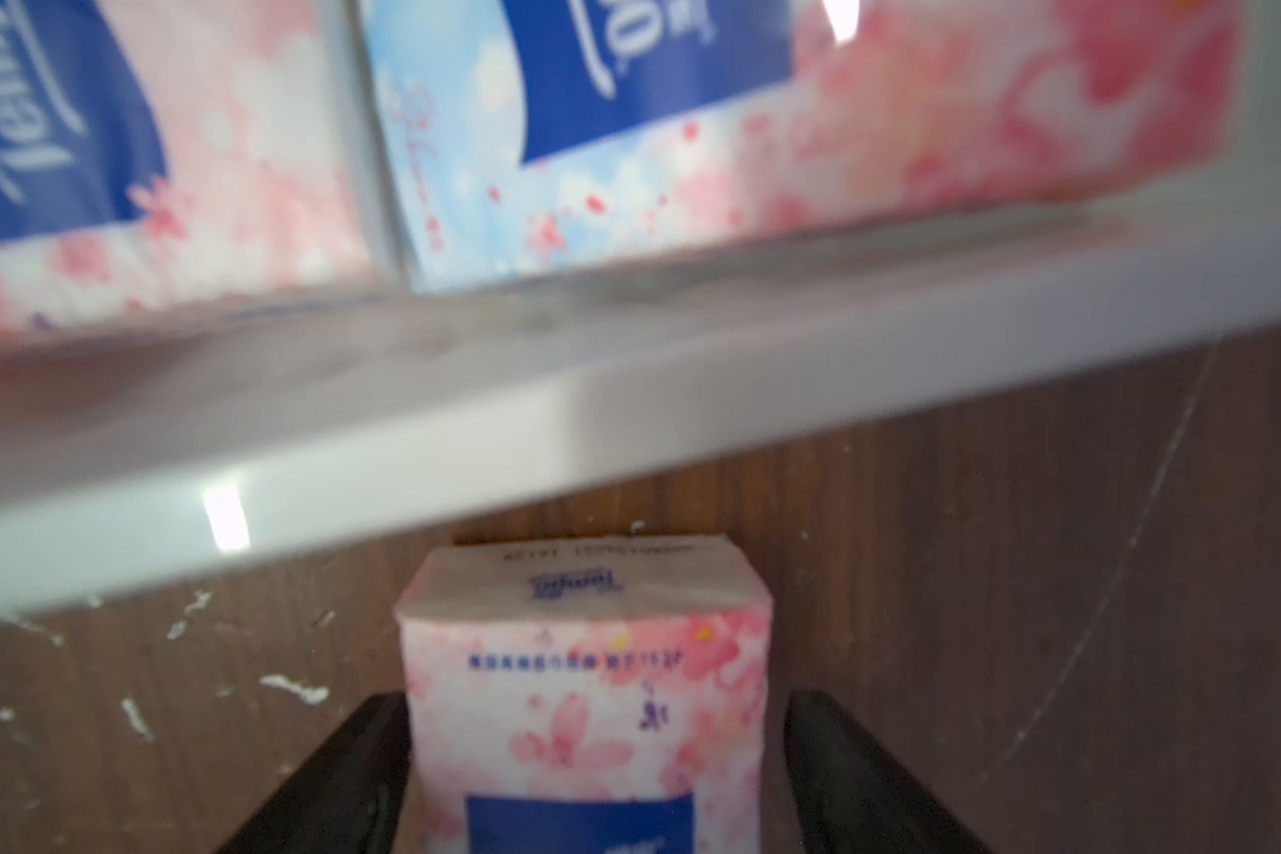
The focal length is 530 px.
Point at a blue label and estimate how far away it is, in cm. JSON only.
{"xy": [581, 841], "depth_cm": 7.5}
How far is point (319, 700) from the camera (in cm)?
9.9
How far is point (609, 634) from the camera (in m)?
0.071
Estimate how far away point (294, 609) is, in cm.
9.6
